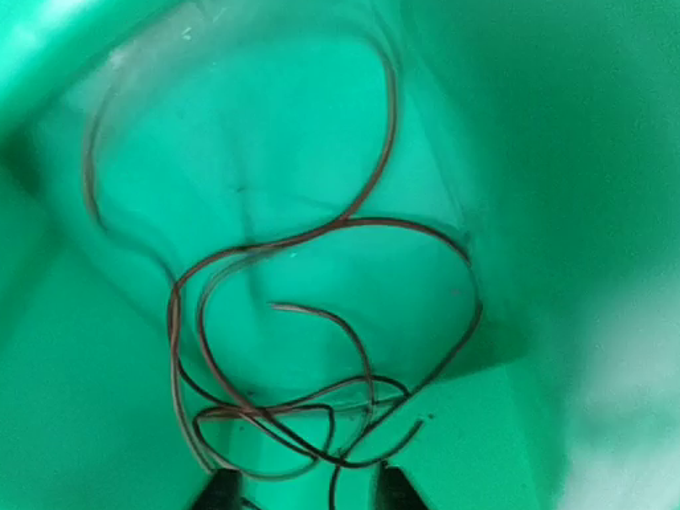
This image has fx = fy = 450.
Prompt: Range to the spot at x=158, y=221?
Response: 110 mm

Prompt: Depth ordering question: the spot at x=187, y=451 in front of the spot at x=261, y=81 relative to the camera?
Response: No

Prompt: What is the true 3D distance from the spot at x=187, y=451 to the spot at x=158, y=221?
Response: 76 mm

Prompt: Is the spot at x=40, y=462 in front of the spot at x=85, y=216, as seen from the camera?
Response: Yes

Prompt: Report the depth value at the spot at x=335, y=508.
Response: 134 mm

Prompt: I want to know how far the spot at x=147, y=455 is from the camera.
Response: 116 mm

